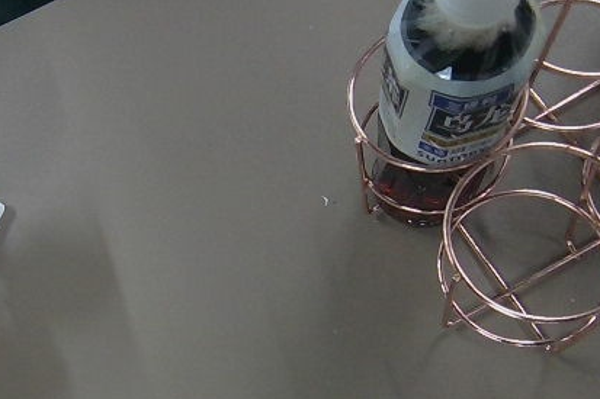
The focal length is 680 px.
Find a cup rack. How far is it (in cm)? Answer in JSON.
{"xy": [493, 240], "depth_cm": 42.1}
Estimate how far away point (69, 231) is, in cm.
50.1
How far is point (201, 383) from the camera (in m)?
0.444
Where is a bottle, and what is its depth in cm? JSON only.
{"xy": [467, 34], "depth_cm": 25.5}
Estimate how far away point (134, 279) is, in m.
0.477
